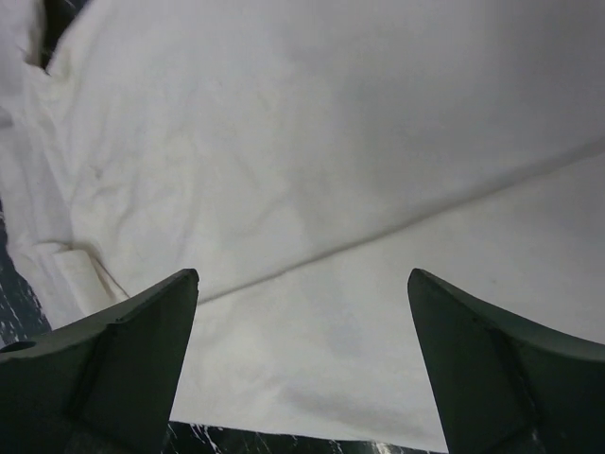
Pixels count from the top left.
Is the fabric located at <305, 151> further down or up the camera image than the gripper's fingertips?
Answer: Up.
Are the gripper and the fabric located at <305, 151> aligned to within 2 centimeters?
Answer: Yes.
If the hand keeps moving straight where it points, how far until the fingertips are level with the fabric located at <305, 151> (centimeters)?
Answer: 9.1
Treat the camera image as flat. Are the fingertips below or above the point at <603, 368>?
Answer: Above.
